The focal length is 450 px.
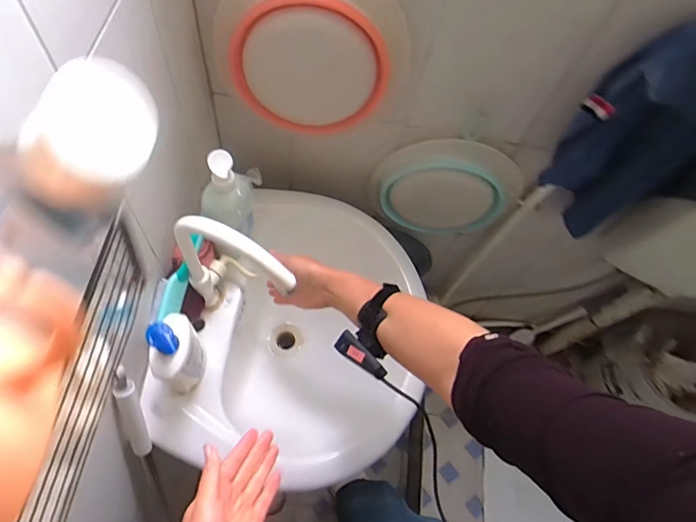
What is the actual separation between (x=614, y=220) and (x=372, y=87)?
0.503 meters

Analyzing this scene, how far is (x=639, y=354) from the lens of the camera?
1178 millimetres

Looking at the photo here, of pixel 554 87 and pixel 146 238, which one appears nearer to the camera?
pixel 146 238

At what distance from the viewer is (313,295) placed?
2.058ft

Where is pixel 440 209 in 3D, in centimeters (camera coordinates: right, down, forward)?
(18.8, -10.7, 98.8)

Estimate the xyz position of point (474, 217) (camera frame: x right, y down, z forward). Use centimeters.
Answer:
(25.9, -9.0, 98.7)

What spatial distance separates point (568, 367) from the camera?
4.679ft

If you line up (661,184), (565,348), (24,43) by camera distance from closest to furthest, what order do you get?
1. (24,43)
2. (661,184)
3. (565,348)

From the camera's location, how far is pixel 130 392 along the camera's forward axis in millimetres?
570

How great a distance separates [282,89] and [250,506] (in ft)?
1.903

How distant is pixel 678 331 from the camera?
1.281 m

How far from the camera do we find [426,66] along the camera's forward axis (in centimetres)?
70.1

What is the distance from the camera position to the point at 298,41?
0.641m

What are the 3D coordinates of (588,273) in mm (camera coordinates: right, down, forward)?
(520, 29, 1060)

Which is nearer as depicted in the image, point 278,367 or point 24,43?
point 24,43

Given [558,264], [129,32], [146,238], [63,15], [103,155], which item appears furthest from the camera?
[558,264]

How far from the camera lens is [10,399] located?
0.398 feet

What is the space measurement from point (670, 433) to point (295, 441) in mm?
573

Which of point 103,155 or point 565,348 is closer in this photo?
point 103,155

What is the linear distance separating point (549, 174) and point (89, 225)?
767 mm

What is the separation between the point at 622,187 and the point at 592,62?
0.704 ft

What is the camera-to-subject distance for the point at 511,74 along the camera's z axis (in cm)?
69.5

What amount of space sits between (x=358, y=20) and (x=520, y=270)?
0.740m
